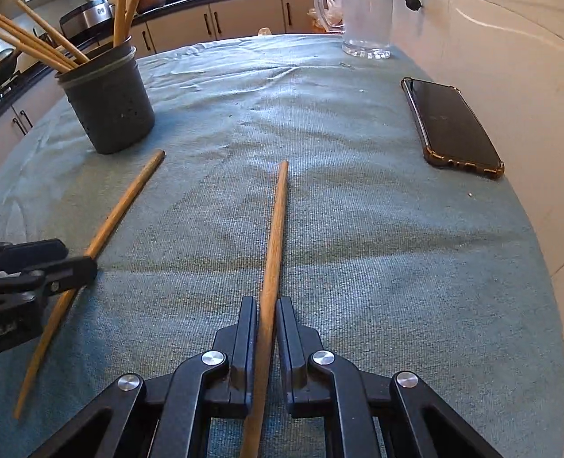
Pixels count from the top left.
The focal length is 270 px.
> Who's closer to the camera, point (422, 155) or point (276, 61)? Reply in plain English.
Point (422, 155), by the look of it.
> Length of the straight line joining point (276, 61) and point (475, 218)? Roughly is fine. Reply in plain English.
My estimate is 318 mm.
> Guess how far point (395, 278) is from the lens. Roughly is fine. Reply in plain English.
Around 134 mm.
